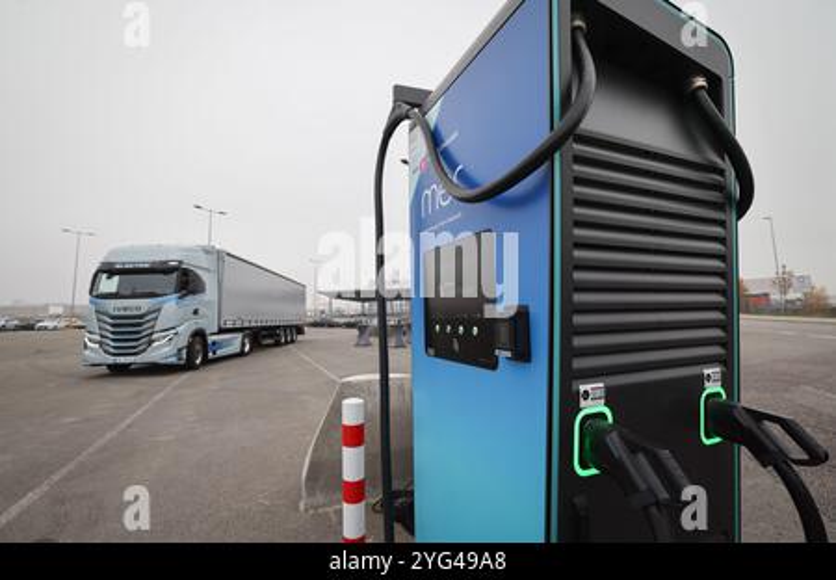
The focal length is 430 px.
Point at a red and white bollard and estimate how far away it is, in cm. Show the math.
Location: (353, 471)
Opposite edges: (353, 398), (353, 541)
Apparent size = 541 - 398 = 143 px
Actual size ≈ 90.5 cm
Distance from the camera = focal length · actual size / apparent size = 430 · 90.5 / 143 = 272.1 cm
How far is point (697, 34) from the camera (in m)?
2.151
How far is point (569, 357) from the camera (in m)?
1.782
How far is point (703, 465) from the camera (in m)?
2.149
